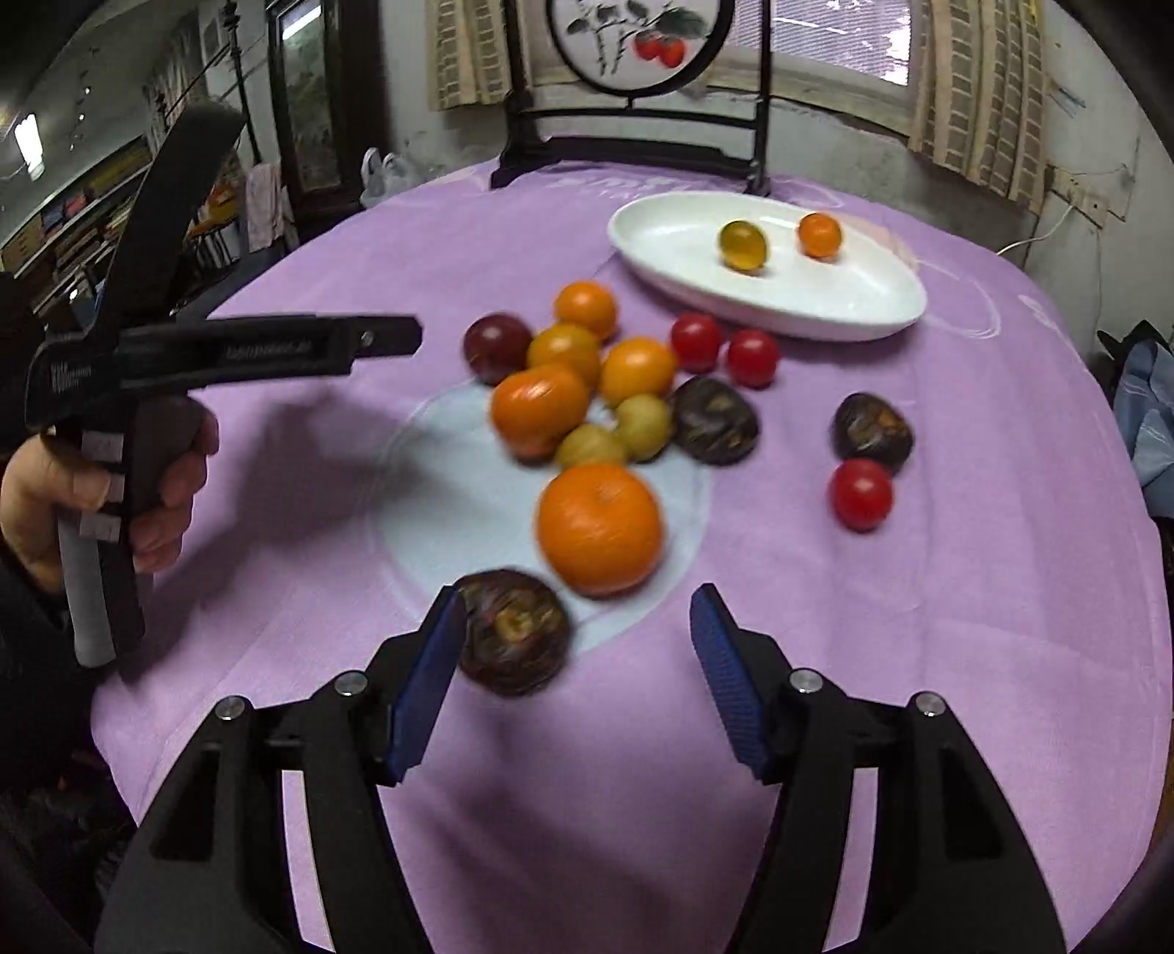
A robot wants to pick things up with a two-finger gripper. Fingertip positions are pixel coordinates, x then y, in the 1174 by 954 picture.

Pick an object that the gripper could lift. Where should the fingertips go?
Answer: [[810, 465], [902, 536]]

